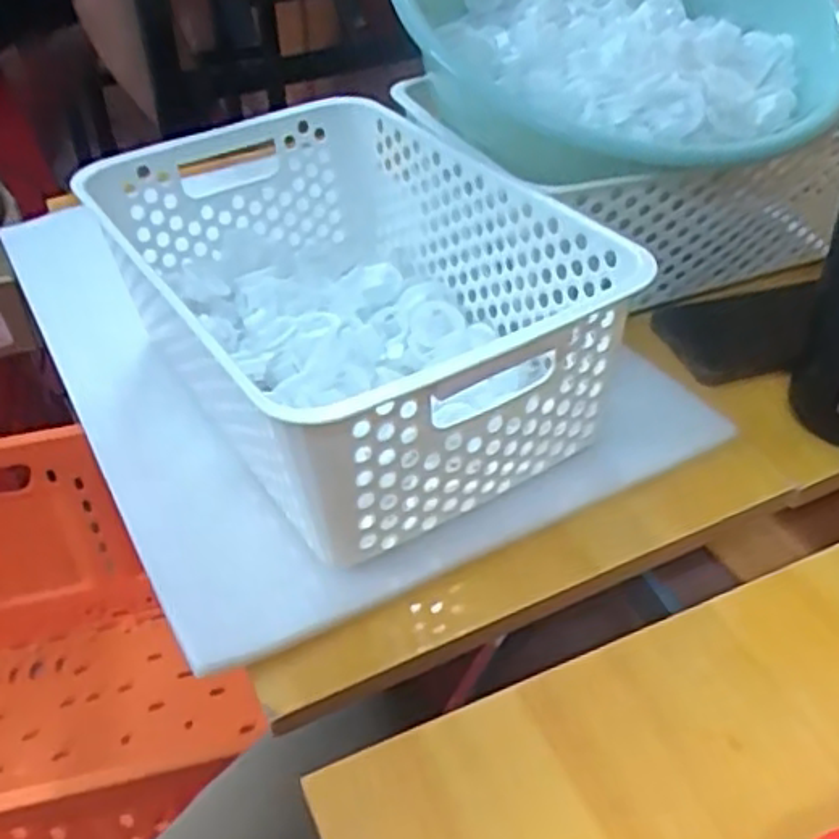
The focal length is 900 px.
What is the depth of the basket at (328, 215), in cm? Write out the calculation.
Edge pixels: (281, 111), (491, 500)
True span ≈ 26.0 cm
Apparent span = √((491 - 281)² + (500 - 111)²) = 442 px
Depth = focal length · true span / apparent span = 900 · 26.0 / 442 = 52.9 cm
